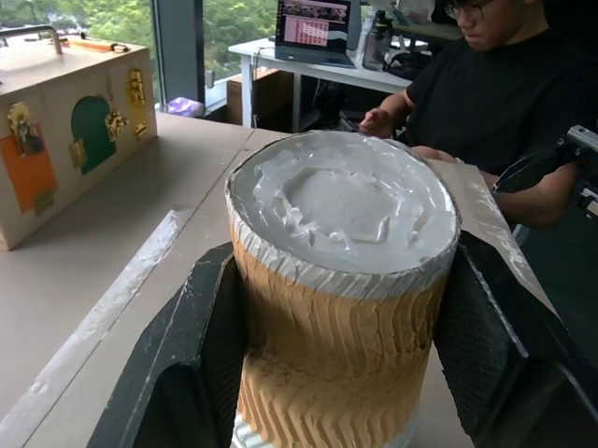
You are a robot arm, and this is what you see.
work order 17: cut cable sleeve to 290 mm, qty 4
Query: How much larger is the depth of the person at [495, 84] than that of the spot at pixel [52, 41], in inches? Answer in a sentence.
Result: My estimate is 16.6 inches.
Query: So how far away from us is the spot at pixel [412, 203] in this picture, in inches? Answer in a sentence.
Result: It's about 3.3 inches away.
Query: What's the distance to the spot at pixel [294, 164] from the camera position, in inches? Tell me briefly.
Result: Close to 3.6 inches.
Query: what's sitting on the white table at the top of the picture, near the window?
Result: an open laptop
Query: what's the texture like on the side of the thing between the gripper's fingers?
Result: it has wavy vertical ridges running around its tan side.
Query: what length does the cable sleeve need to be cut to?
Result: it needs to be cut to 290 mm.
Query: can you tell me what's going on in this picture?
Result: a gripper with black fingers is holding a tan ridged cup with a whitish top over a table, while someone in a black t-shirt sits in the background near a window.
